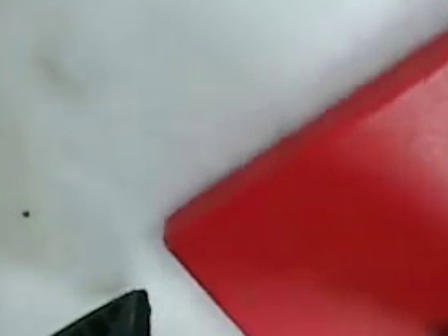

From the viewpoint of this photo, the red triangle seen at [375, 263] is 12 centimetres away.
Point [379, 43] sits 11 centimetres from the camera.
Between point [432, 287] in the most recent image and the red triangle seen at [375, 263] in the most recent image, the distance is 1 centimetre.
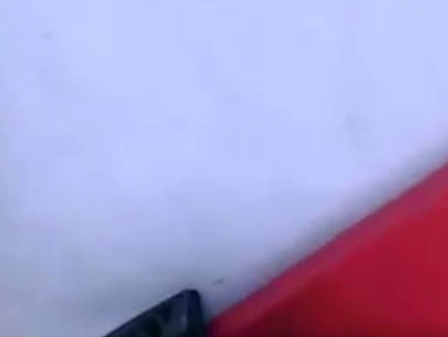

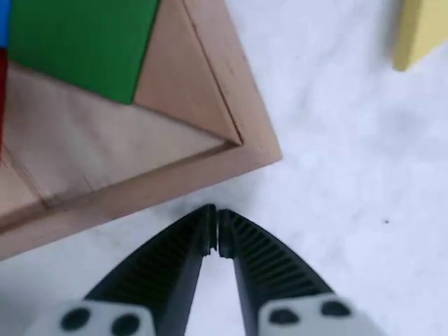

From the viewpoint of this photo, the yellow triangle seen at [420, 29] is 8 centimetres away.
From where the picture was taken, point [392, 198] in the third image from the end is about 11 centimetres away.
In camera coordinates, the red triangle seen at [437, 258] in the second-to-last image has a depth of 11 centimetres.
